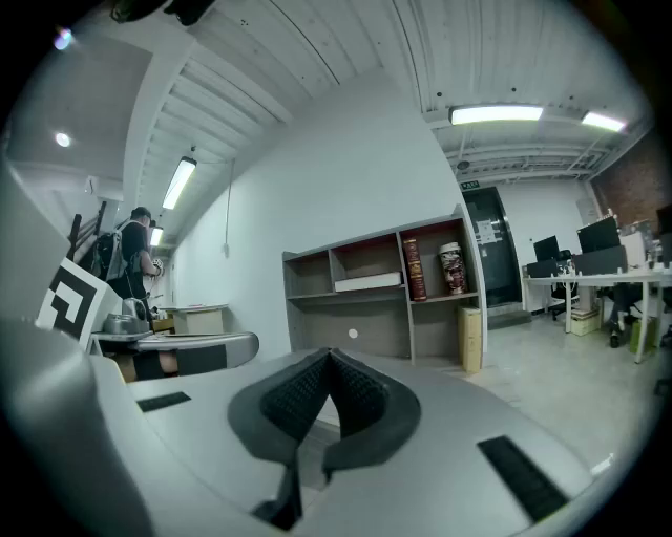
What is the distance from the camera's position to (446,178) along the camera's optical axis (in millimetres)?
598

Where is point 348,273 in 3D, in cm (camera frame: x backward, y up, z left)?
(-80.7, -1.9, -6.9)

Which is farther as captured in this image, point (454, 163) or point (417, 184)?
point (454, 163)

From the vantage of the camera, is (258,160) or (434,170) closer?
(434,170)

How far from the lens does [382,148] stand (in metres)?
0.751

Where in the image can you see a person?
(135,248)

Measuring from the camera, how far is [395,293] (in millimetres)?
683

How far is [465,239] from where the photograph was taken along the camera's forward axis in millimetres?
469

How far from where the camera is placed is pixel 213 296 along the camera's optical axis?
5.211 ft

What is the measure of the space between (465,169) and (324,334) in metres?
2.813

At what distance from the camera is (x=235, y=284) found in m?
1.333

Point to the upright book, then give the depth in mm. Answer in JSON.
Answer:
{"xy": [413, 271], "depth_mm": 515}

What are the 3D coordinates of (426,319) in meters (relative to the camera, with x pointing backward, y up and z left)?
(-0.615, -0.217, -0.400)

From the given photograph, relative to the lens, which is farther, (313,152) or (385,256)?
(313,152)

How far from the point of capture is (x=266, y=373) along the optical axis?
69 millimetres

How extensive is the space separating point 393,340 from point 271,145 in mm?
1887

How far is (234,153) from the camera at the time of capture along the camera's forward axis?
5.197 feet

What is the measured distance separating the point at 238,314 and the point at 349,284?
1194 millimetres

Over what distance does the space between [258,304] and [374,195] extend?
110.3cm
